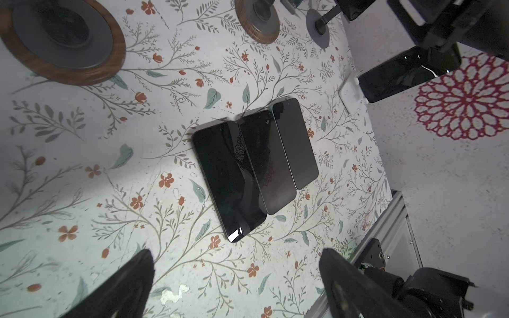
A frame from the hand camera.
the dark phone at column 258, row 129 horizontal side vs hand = right
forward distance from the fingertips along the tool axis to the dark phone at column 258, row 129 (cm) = 20.4
